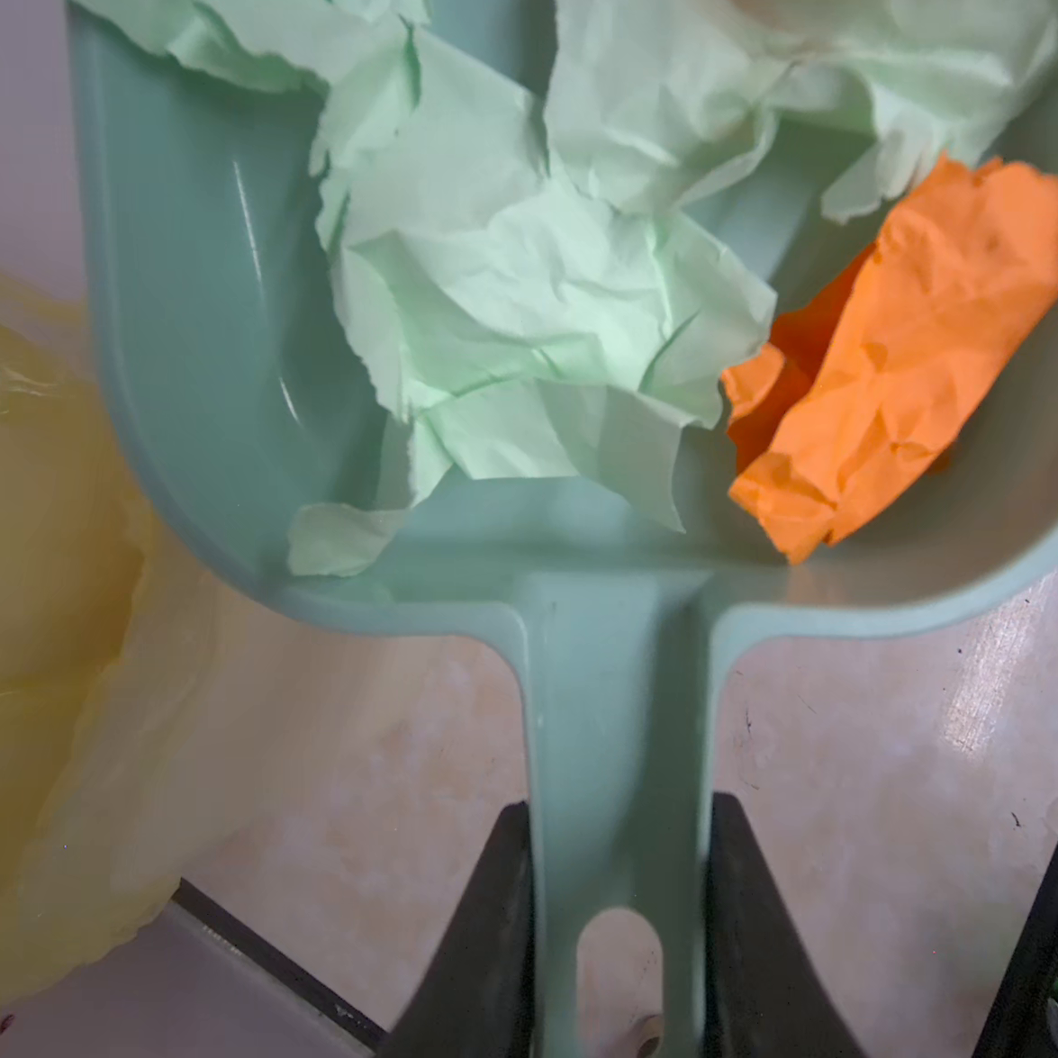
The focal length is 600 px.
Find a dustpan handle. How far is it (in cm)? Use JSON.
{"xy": [614, 823], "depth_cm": 8.1}
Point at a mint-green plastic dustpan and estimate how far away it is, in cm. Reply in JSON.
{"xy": [176, 212], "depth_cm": 10.1}
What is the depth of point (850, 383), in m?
0.089
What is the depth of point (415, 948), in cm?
42.5
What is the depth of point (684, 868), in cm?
7.9
